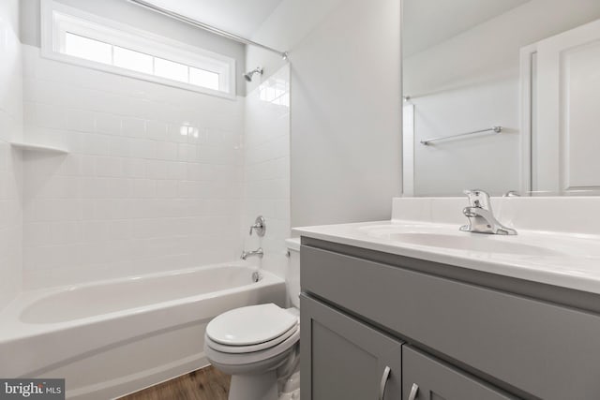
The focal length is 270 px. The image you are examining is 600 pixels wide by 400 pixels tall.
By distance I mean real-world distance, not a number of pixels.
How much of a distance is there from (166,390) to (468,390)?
5.41ft

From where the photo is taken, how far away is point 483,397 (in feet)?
1.53

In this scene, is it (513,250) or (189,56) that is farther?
(189,56)

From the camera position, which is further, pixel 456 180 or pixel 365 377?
pixel 456 180

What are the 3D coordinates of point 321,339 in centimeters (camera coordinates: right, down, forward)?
(7, 45, 86)

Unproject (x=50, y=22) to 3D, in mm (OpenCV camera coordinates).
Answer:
(-1666, -1181, 1786)

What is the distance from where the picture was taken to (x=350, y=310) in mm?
751

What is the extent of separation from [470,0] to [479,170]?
0.68 m

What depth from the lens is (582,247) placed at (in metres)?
0.61

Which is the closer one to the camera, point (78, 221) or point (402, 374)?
point (402, 374)

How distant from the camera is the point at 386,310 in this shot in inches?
25.2

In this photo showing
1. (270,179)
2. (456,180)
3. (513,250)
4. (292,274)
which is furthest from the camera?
(270,179)

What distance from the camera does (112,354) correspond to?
1404mm

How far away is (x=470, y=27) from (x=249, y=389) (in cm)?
182

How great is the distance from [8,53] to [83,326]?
1.58m

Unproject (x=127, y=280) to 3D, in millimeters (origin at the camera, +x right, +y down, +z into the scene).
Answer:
(-1288, 604, 2006)

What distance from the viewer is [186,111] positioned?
231 cm

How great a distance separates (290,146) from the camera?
1.94 m

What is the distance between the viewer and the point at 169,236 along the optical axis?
2.24 m

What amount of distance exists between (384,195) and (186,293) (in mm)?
1816

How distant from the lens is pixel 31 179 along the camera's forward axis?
1754 millimetres

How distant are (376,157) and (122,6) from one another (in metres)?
2.24

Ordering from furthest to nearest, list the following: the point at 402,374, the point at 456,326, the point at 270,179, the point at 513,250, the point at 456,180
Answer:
the point at 270,179 → the point at 456,180 → the point at 513,250 → the point at 402,374 → the point at 456,326
